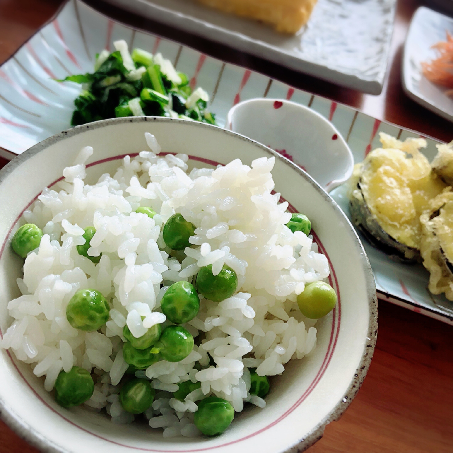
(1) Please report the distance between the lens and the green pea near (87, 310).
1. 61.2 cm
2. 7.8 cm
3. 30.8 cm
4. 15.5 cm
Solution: 4. 15.5 cm
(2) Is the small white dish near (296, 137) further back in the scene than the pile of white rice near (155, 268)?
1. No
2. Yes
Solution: 2. Yes
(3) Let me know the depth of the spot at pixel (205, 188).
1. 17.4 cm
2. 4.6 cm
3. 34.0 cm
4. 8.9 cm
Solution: 1. 17.4 cm
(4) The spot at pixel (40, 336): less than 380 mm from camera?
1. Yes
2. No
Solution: 1. Yes
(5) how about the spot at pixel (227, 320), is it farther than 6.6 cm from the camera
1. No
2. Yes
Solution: 2. Yes
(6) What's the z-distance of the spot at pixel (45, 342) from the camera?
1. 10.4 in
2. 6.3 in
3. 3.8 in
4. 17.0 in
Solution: 2. 6.3 in
